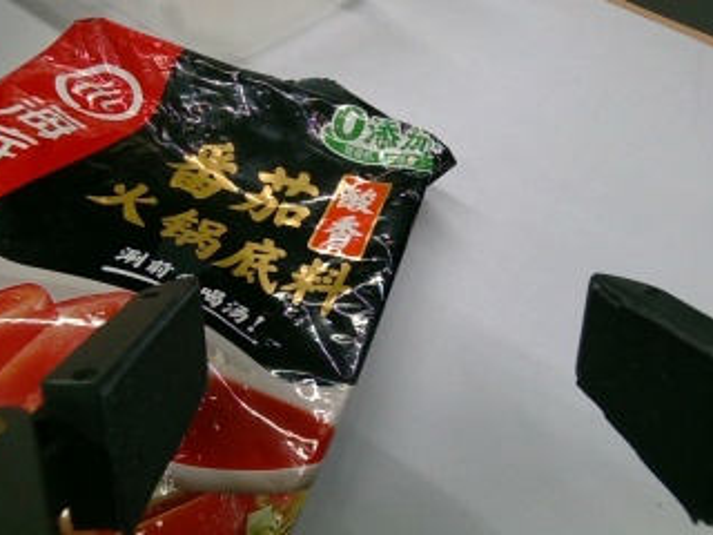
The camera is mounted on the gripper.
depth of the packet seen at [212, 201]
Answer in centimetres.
14.9 centimetres.
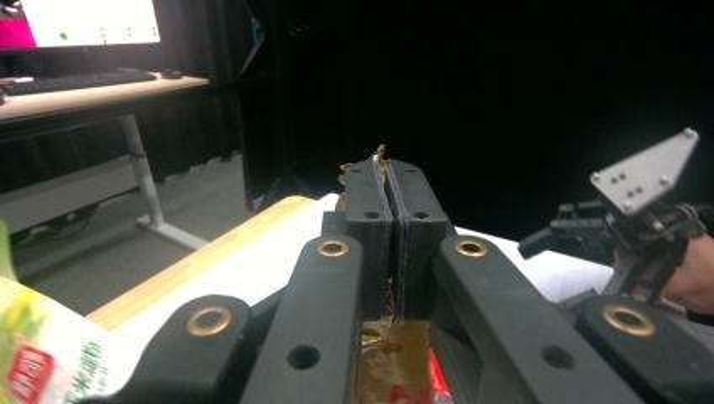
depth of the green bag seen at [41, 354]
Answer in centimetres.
19.2 centimetres.
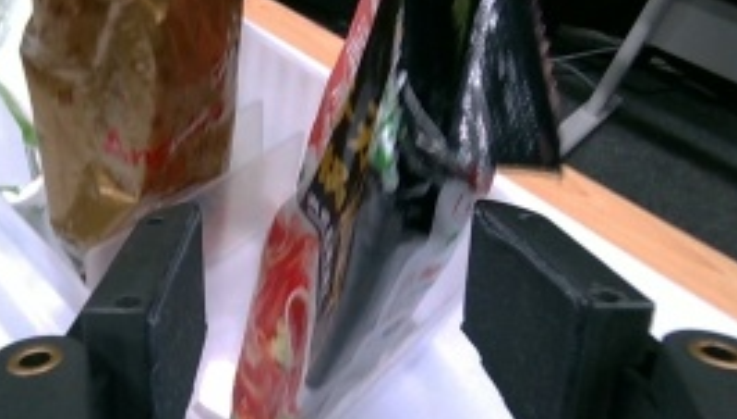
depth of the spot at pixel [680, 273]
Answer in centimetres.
41.3 centimetres.
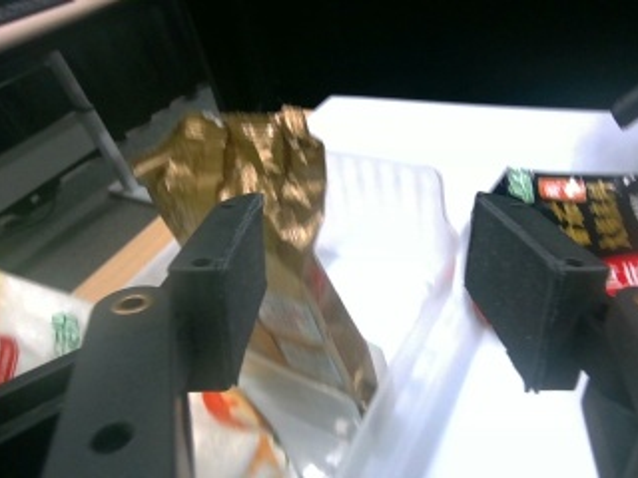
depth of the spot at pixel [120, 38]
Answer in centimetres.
213.8 centimetres.
